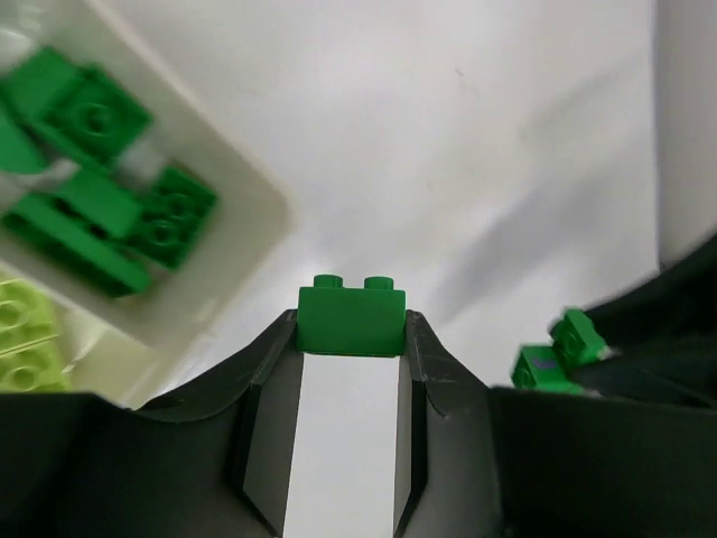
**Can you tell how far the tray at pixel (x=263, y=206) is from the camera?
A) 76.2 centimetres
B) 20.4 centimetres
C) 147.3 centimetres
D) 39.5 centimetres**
B

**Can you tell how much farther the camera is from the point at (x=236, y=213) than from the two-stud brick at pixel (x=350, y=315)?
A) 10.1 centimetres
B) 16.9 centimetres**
A

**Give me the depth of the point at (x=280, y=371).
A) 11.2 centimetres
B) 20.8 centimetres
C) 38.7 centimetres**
A

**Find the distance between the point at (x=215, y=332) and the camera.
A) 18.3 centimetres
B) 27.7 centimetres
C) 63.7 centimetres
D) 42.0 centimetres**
A

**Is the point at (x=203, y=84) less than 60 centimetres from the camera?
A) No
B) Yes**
B

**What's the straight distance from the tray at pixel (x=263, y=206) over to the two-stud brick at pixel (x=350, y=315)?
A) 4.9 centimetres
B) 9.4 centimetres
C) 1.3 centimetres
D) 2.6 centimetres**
B

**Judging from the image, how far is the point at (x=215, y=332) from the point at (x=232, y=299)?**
1.5 centimetres.

